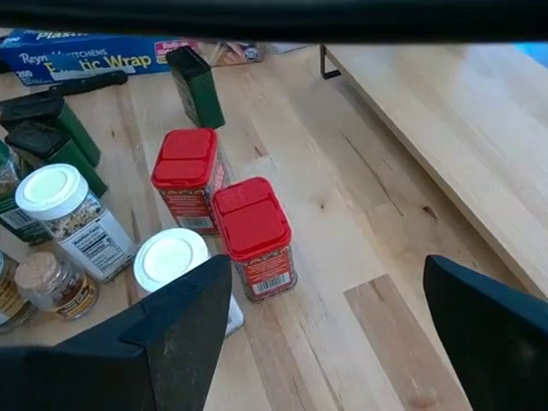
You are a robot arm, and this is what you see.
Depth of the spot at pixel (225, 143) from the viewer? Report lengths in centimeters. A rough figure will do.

About 44 cm

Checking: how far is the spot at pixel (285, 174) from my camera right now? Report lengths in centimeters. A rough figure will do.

About 40 cm

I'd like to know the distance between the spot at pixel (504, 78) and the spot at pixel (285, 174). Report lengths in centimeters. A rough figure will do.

About 26 cm

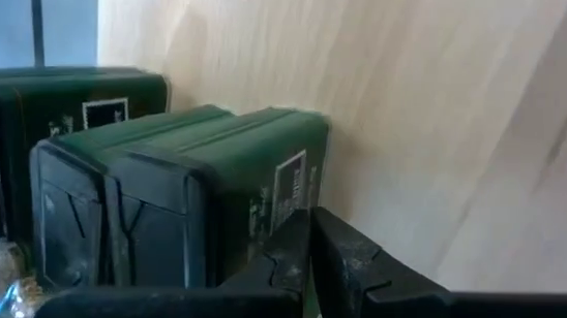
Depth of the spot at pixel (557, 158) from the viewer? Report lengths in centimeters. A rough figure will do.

About 14 cm

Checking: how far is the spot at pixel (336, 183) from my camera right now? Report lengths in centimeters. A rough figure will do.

About 14 cm

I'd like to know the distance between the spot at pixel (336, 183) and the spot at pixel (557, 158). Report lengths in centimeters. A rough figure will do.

About 9 cm

